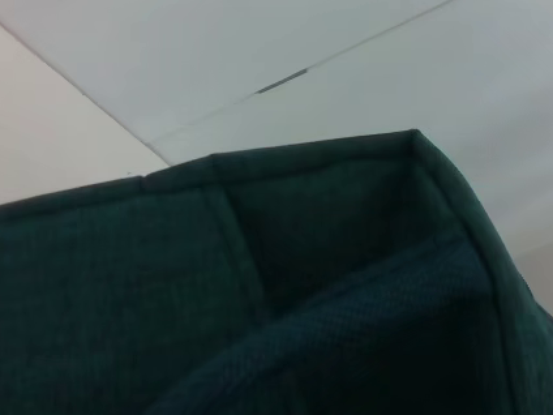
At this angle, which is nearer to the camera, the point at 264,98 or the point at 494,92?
the point at 264,98

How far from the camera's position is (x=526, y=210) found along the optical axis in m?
1.180

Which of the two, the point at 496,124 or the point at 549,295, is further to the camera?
the point at 549,295

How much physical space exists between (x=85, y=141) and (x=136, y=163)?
8.9cm

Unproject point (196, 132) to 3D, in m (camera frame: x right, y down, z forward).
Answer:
(-0.066, -0.062, 0.651)

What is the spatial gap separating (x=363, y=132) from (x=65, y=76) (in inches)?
12.18

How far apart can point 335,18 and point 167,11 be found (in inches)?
5.00

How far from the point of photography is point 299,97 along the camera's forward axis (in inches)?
25.48

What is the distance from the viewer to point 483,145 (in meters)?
0.869

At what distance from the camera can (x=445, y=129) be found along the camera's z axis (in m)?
0.795

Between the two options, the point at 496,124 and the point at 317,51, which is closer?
the point at 317,51

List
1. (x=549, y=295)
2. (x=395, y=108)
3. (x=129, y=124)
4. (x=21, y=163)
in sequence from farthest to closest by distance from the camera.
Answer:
(x=549, y=295), (x=395, y=108), (x=129, y=124), (x=21, y=163)

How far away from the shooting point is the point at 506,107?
2.599 ft

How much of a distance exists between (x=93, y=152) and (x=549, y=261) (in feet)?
3.795

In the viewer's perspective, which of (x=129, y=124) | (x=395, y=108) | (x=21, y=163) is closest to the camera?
(x=21, y=163)

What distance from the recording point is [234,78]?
59.1 cm

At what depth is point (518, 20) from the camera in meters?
0.635

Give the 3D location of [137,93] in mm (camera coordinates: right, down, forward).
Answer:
(-100, -82, 572)

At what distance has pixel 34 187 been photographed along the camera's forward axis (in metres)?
0.430

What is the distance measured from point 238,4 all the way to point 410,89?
0.759 ft

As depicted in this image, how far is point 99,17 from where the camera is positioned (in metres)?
0.483

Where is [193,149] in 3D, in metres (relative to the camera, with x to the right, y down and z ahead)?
(-0.070, -0.050, 0.676)

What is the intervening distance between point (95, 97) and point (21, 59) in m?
0.087
